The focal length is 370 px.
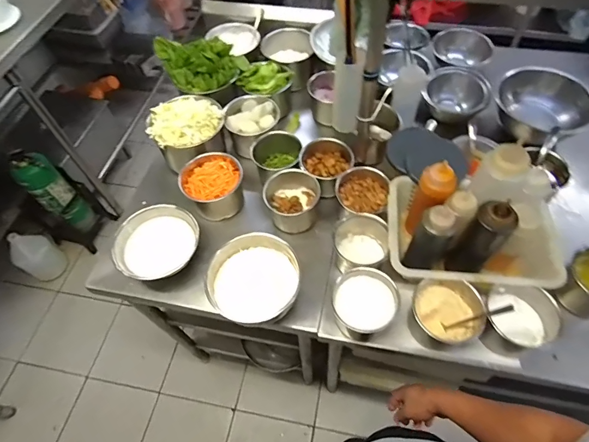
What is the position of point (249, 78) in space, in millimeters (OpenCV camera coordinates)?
(-116, -374, 982)

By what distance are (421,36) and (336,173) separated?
61.4cm

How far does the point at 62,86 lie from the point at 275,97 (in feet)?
6.05

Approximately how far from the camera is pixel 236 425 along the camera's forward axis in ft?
4.76

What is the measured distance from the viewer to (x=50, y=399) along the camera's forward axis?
5.256 feet

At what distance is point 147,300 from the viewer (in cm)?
78.5

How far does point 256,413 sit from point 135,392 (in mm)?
489

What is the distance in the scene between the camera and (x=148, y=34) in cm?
224.3

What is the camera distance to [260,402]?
1.48 m

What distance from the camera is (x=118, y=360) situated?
1.57 m

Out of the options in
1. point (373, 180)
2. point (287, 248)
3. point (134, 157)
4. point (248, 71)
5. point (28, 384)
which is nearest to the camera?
point (287, 248)

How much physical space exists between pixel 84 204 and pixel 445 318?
5.692ft

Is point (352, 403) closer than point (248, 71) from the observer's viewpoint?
No

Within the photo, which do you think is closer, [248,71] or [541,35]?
[248,71]

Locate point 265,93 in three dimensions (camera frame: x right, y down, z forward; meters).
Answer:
(-0.075, -0.334, 0.981)

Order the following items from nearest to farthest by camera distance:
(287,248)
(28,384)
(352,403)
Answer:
(287,248) → (352,403) → (28,384)

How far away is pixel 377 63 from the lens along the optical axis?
0.63 m

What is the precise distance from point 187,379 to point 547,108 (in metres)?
1.55

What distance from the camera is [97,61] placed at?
7.169 ft

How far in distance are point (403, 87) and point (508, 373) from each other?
0.67 m

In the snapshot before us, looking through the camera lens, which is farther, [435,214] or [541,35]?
[541,35]

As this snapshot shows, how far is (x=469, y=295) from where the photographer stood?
675mm

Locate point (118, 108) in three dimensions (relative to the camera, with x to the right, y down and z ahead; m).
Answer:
(-1.021, -0.652, 2.203)
